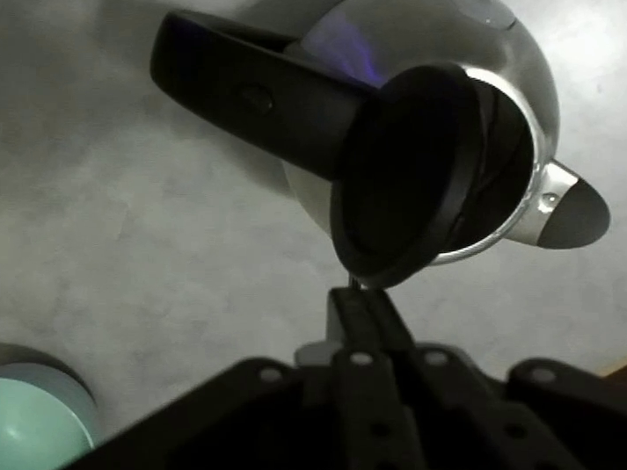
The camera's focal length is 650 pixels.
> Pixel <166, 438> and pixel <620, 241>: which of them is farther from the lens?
pixel <620, 241>
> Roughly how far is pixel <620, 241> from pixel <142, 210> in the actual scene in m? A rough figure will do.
0.37
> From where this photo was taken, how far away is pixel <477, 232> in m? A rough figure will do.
0.29
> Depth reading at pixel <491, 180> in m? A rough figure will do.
0.29
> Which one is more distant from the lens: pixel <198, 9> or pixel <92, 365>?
pixel <92, 365>
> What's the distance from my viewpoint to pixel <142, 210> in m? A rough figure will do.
0.53
